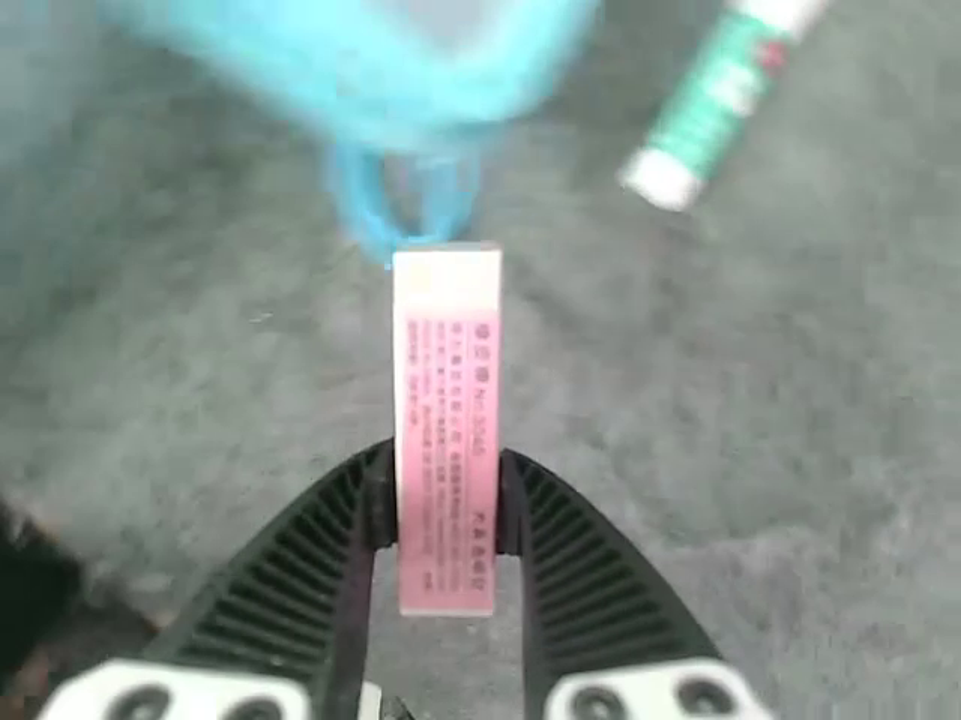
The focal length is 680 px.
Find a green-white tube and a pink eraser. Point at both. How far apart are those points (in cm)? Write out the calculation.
Green-white tube: pixel (723, 96), depth: about 21.2 cm
Pink eraser: pixel (448, 389), depth: about 11.5 cm
Difference in the image plane: about 11.8 cm
Depth difference = 21.2 - 11.5 = 9.7 cm
Total distance = sqrt(difference in the image plane^2 + depth difference^2) = sqrt(11.8^2 + 9.7^2) = 15.3 cm
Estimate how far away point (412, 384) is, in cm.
11.5
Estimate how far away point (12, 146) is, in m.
0.216
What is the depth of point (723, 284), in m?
0.245
